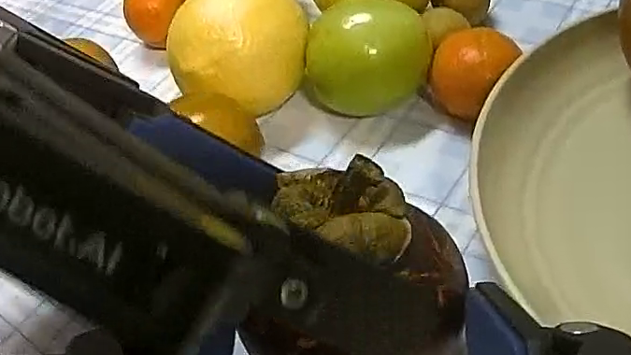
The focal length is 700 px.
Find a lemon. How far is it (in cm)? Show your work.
Pixel: (237, 37)
Endpoints: (173, 20), (304, 60)
Size in the image = √((304 − 173)² + (60 − 20)²) = 137 px
Physical size ≈ 5.3 cm
Distance from the camera = focal length × physical size ÷ size in the image = 700 × 5.3 ÷ 137 = 27.1 cm
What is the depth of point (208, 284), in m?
0.098
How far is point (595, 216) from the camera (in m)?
0.215
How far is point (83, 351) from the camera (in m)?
0.091
